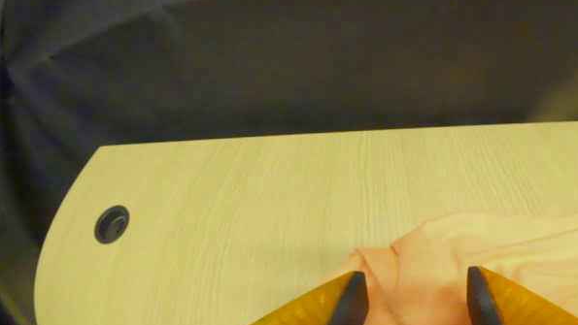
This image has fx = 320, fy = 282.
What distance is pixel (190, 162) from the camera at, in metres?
0.36 metres

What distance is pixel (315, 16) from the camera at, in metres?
0.27 metres

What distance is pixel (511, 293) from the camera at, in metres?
0.09 metres

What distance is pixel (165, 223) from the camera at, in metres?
0.30 metres

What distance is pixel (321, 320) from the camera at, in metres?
0.10 metres

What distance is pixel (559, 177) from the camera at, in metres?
0.21 metres

